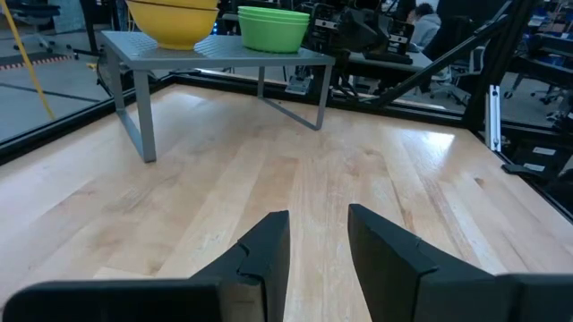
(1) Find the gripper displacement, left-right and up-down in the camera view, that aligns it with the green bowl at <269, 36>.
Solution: 4.1 cm to the left, 8.8 cm up
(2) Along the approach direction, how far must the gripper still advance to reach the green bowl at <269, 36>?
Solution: ~38.5 cm
